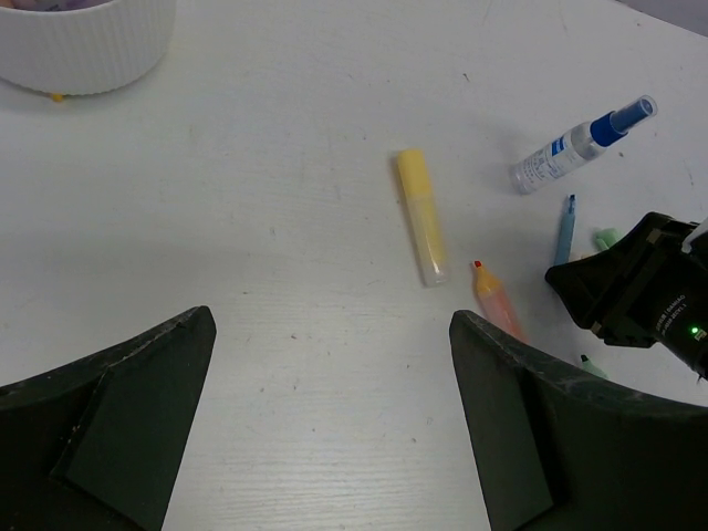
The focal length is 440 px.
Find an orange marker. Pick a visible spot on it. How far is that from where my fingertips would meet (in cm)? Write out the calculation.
Where the fingertips would meet: at (330, 318), depth: about 14.9 cm
Orange marker: at (498, 309), depth: about 36.9 cm
Ahead = object depth - fingertip depth = 36.9 - 14.9 = 22.0 cm
Right of the fingertips: about 13.5 cm
Down from the fingertips: about 1.7 cm
Total distance = sqrt(ahead^2 + right^2 + down^2) = sqrt(22.0^2 + 13.5^2 + 1.7^2) = 25.9 cm
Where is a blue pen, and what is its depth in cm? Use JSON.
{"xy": [569, 216], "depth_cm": 42.5}
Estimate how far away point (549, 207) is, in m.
0.429
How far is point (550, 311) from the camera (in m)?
0.401
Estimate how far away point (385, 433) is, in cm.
32.5
